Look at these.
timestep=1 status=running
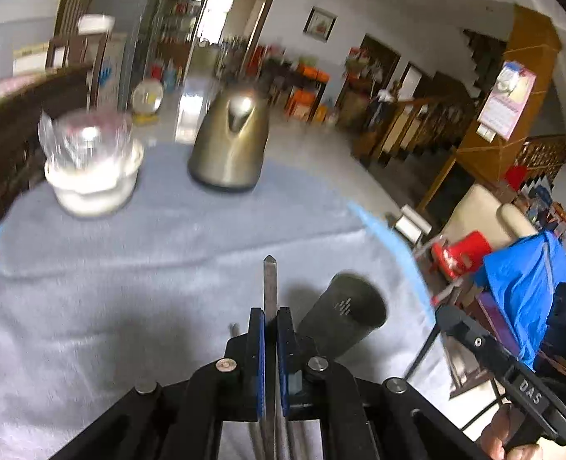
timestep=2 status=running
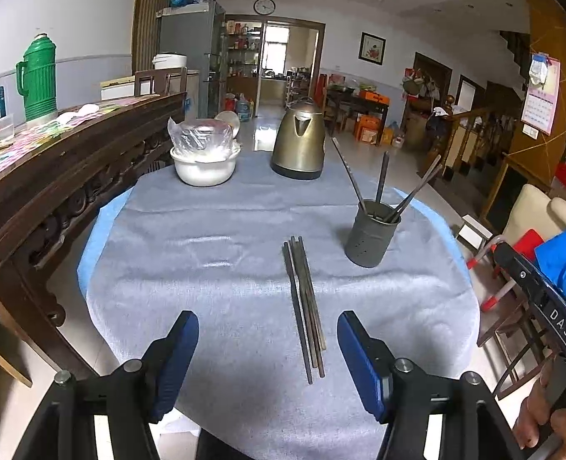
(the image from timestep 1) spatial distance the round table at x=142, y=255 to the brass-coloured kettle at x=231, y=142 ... 25.9 centimetres
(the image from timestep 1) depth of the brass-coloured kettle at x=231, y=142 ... 45.7 centimetres
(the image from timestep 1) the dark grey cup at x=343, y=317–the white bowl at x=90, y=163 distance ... 39.8 centimetres
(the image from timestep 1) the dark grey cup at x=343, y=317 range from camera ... 26.4 centimetres
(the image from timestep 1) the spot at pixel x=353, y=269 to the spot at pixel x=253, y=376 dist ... 42.9 centimetres
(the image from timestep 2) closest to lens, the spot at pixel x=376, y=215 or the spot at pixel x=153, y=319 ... The spot at pixel x=153, y=319
